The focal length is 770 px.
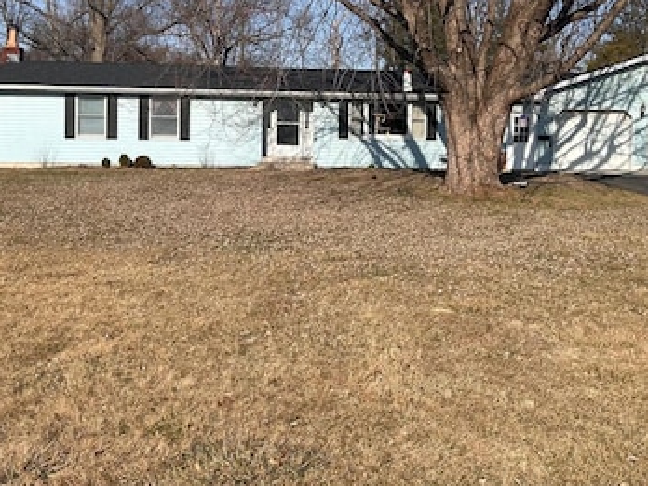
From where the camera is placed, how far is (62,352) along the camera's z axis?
482 cm

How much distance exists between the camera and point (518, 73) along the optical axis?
13161 millimetres

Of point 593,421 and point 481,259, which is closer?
point 593,421

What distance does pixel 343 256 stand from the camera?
26.4ft

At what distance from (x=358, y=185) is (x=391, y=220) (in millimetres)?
6154

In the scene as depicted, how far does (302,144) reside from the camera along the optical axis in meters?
23.5

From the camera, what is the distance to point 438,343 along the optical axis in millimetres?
4907

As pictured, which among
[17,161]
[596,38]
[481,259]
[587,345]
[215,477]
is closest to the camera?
[215,477]

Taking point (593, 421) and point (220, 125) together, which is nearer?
point (593, 421)

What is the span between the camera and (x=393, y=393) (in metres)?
4.07

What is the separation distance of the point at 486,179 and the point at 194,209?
536cm

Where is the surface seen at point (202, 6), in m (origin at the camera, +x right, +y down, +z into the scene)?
(-2.00, -3.88, 12.57)

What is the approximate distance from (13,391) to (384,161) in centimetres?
2000

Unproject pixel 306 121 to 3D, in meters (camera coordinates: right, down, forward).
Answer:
(-0.53, -3.71, 23.48)

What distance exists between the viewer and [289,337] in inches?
199

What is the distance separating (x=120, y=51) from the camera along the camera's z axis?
129 ft

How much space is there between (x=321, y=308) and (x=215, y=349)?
1.15 m

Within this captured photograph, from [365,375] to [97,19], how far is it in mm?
36568

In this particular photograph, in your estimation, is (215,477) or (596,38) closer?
(215,477)

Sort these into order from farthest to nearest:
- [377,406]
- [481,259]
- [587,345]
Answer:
[481,259]
[587,345]
[377,406]

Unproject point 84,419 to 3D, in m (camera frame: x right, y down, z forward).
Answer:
(-1.11, 0.82, 3.82)

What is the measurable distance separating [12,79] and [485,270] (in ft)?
64.1

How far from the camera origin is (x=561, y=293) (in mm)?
6224
